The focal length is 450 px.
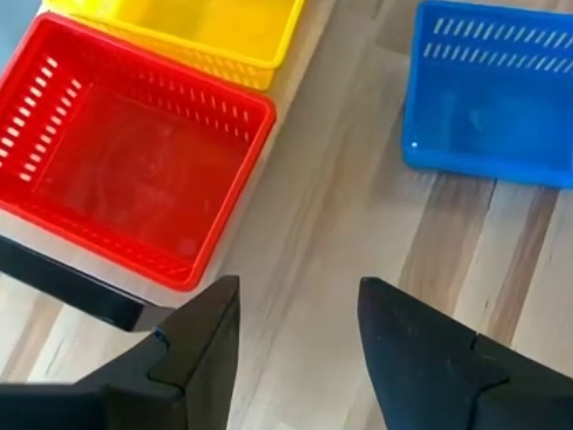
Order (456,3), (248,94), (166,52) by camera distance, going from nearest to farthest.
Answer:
(248,94)
(166,52)
(456,3)

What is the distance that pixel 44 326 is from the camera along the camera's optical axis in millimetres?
323

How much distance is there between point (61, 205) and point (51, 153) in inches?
1.48

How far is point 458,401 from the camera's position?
6.4 cm

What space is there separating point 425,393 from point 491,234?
0.953 feet

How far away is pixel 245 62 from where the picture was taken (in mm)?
262

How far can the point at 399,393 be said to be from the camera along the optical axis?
8.3cm

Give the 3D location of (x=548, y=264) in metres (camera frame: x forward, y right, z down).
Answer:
(0.329, 0.190, 0.036)

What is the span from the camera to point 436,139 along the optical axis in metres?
0.35

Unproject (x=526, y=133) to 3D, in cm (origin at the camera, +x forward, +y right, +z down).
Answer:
(34.9, 18.4, -6.2)

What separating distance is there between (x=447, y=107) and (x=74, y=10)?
274 millimetres

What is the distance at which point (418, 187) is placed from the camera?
13.44 inches

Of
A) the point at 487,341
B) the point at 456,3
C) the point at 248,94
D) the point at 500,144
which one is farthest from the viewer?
the point at 500,144

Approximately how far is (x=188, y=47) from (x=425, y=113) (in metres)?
0.19

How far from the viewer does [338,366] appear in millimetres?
316

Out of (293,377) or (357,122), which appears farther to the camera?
(357,122)

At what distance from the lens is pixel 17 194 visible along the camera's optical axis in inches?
10.93

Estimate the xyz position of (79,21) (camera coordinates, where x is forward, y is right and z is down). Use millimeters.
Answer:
(278, -132, -123)

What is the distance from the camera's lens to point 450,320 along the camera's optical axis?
8.2 centimetres

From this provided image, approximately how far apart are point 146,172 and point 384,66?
205 mm

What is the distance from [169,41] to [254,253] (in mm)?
156

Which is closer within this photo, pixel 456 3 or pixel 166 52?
pixel 166 52
